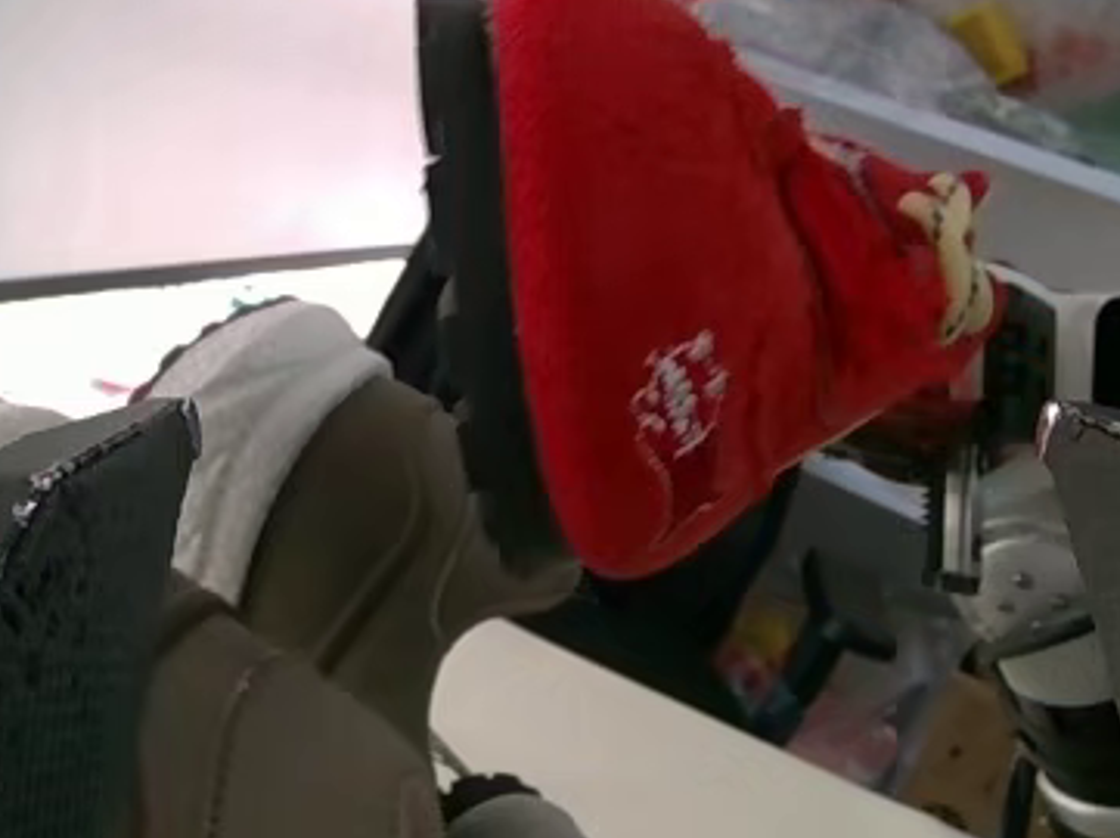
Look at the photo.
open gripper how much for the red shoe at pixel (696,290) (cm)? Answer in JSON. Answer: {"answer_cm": 6.1}
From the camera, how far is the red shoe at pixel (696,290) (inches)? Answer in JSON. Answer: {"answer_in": 5.6}
